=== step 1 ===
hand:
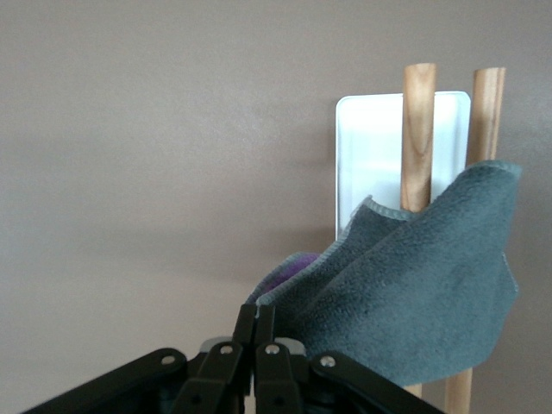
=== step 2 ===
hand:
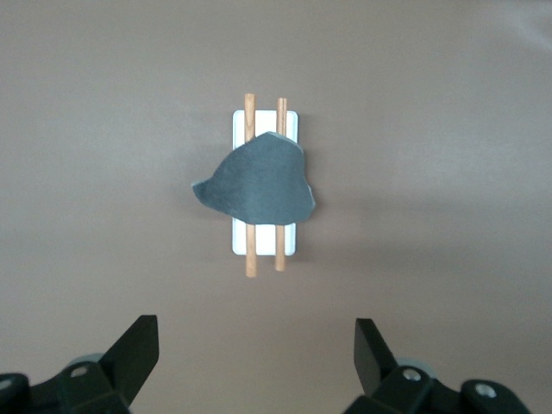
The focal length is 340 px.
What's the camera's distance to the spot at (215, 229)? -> 22.7 inches
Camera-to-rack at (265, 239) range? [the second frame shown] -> 22.4 inches
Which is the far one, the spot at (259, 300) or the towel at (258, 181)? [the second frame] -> the spot at (259, 300)
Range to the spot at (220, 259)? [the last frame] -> 23.0 inches
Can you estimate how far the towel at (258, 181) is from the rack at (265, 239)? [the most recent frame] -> 6.1 inches
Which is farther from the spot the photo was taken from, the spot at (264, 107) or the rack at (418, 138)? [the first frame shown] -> the spot at (264, 107)
